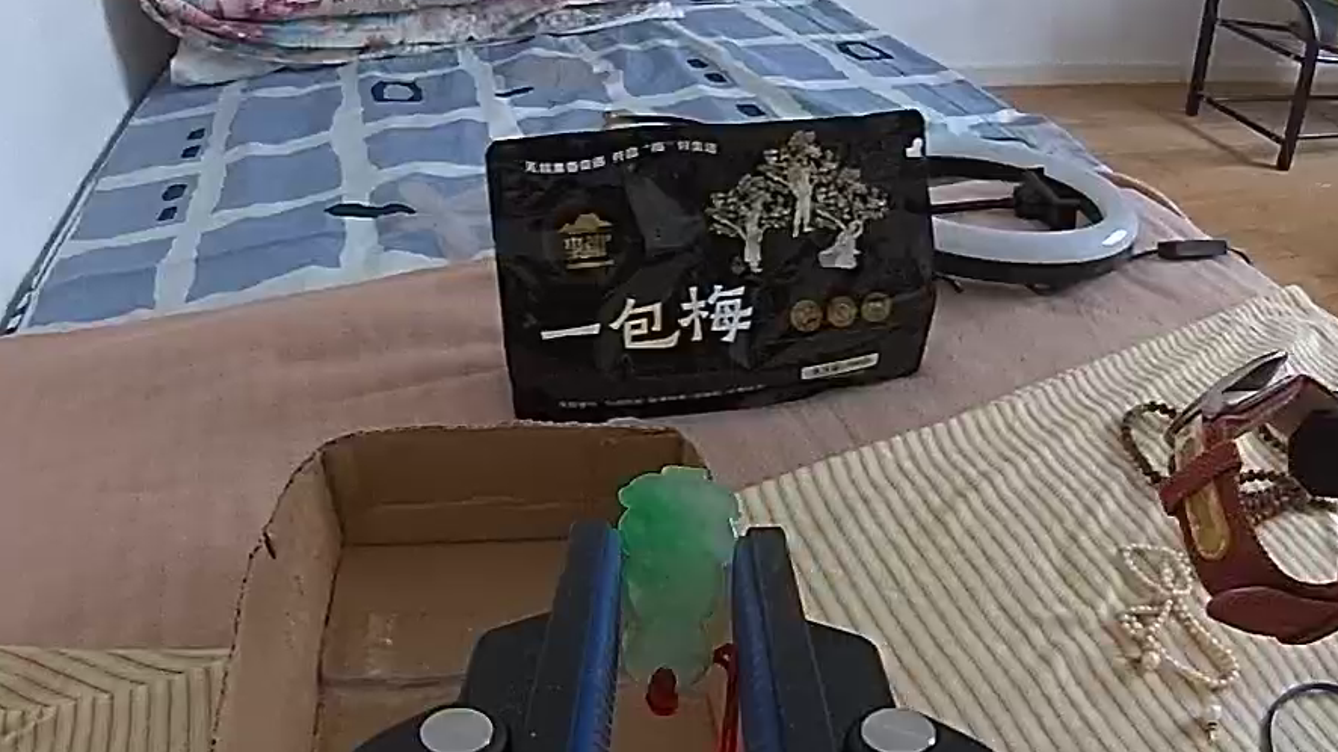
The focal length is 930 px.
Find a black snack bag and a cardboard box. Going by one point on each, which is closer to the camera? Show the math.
Black snack bag: pixel (678, 268), depth: about 48.0 cm
Cardboard box: pixel (410, 539), depth: about 40.1 cm
Depths: 40.1 < 48.0
Closer to the camera: cardboard box
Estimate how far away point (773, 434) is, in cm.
48.8
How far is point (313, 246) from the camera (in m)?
0.676
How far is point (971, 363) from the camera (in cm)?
54.2
